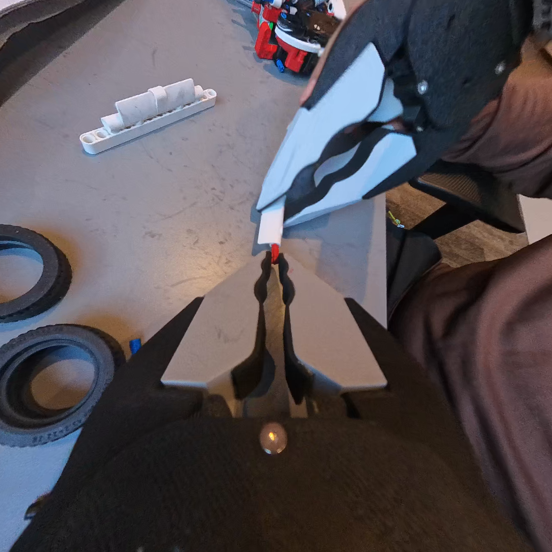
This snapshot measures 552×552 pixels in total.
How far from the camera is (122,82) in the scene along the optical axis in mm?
160

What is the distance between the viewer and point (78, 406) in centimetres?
9.1

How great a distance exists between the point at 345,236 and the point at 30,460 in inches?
8.75

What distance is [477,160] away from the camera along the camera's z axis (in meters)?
0.280

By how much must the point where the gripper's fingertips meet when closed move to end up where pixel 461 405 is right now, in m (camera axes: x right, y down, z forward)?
(0.169, 0.133, 0.057)

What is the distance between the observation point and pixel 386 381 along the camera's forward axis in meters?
0.065

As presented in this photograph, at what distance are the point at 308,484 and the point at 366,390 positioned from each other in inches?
1.11

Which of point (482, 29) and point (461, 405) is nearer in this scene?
point (482, 29)

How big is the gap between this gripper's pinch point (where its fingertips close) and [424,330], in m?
0.213

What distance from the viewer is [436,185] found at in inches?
11.24

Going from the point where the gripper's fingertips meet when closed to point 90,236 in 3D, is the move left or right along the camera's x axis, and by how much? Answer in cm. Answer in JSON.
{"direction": "left", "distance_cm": 10.1}

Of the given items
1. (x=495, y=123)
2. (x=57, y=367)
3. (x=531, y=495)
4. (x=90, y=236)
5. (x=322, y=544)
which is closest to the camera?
(x=322, y=544)

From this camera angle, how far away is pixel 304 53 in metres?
0.212

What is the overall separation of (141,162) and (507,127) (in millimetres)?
341

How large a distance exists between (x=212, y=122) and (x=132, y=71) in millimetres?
61

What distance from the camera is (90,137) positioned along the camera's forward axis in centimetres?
13.4

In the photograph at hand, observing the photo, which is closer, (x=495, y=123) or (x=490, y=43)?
(x=490, y=43)

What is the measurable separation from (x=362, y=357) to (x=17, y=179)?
0.184 metres

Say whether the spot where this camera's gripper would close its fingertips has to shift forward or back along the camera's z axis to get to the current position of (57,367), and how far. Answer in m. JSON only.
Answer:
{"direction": "back", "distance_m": 0.046}

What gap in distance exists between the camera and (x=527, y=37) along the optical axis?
127mm

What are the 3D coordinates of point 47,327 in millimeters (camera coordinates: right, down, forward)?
(-92, 21, 93)

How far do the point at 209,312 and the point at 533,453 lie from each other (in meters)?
0.264

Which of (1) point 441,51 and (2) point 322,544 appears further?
(1) point 441,51

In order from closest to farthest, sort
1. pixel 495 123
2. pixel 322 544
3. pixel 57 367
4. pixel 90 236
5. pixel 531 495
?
pixel 322 544
pixel 57 367
pixel 90 236
pixel 531 495
pixel 495 123

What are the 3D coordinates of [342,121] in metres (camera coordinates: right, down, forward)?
(0.038, -0.088, 0.131)

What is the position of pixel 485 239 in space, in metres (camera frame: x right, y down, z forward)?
(1.435, -0.247, 1.587)

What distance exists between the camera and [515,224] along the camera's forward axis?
33.3 cm
